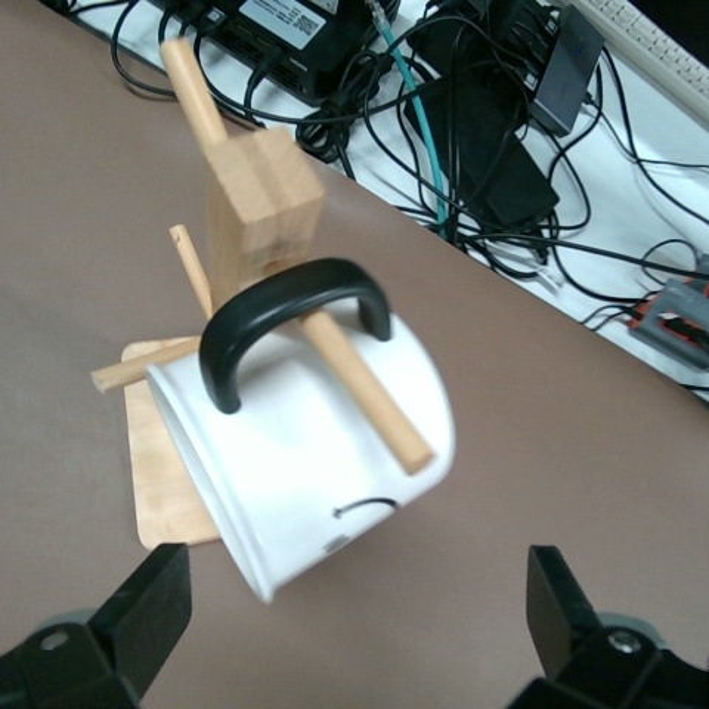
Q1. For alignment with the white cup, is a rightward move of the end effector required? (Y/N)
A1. N

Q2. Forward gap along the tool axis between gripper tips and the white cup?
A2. 0.8 inches

